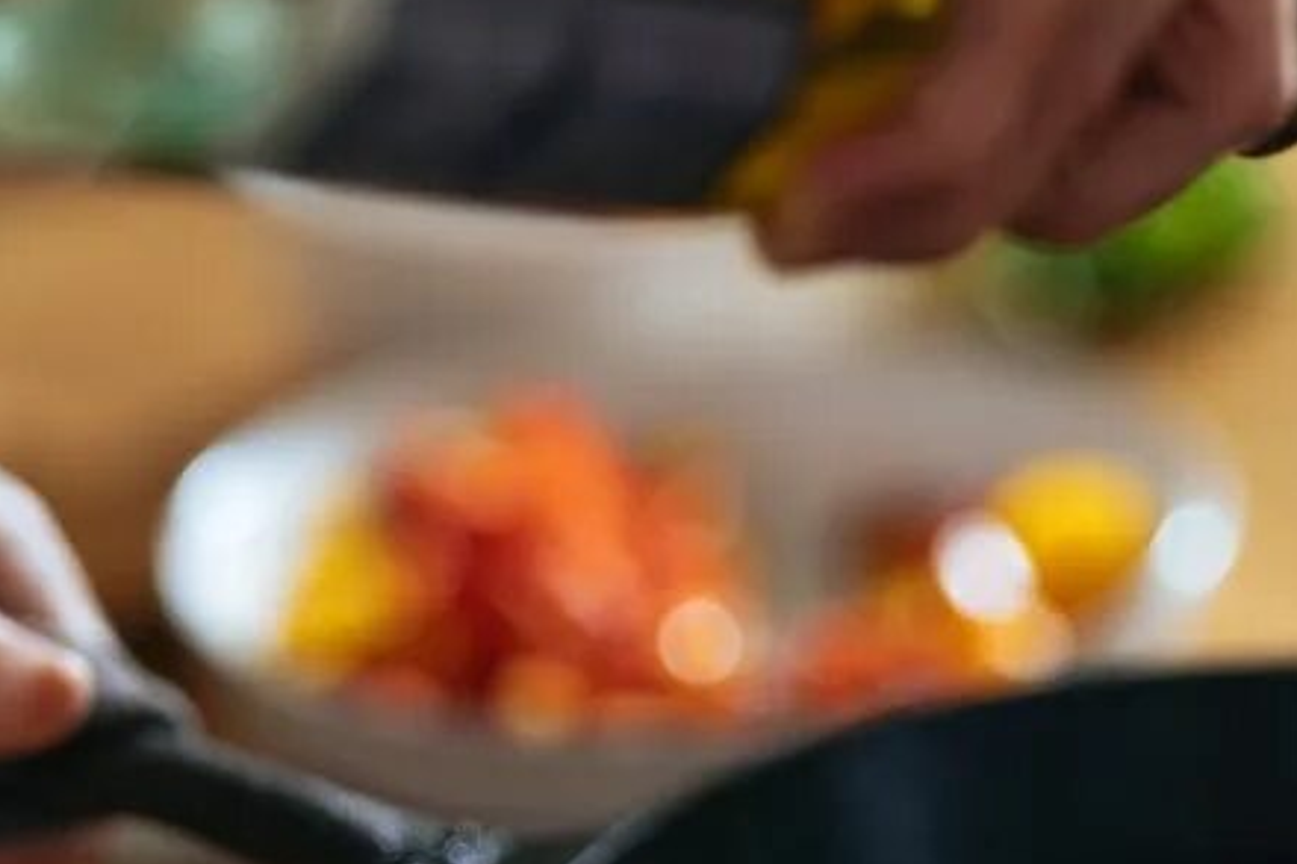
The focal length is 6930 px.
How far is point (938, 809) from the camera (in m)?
1.160
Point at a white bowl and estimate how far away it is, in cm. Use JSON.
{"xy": [788, 517], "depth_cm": 146.6}
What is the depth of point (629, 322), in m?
1.513
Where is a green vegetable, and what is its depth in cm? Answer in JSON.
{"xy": [1139, 258], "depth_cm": 154.9}
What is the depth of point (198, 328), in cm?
158.4
